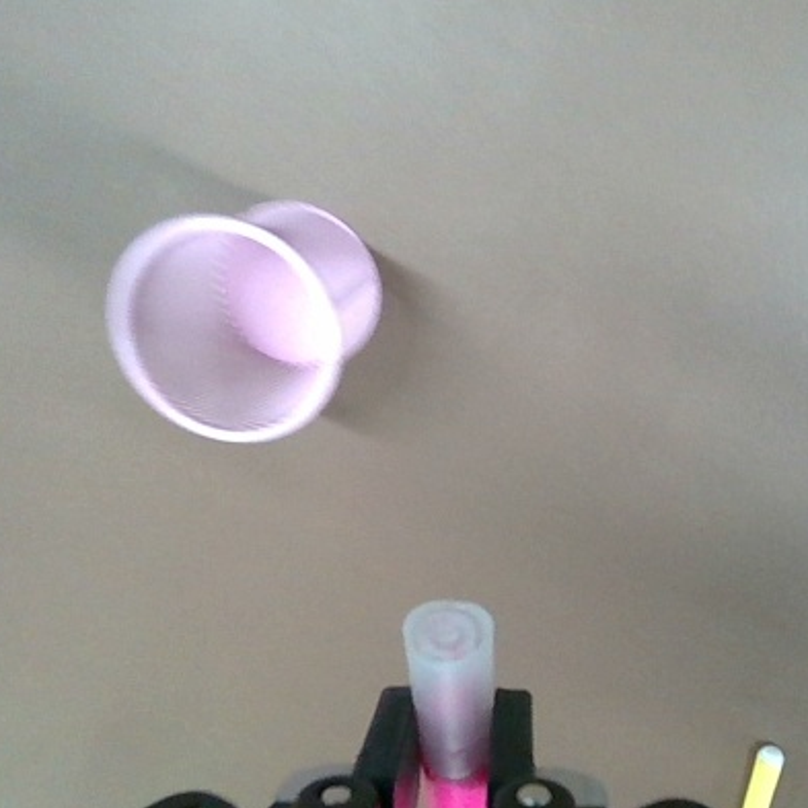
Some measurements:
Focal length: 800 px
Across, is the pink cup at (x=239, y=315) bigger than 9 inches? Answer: No.
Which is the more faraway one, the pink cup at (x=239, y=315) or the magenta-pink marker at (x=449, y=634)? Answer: The pink cup.
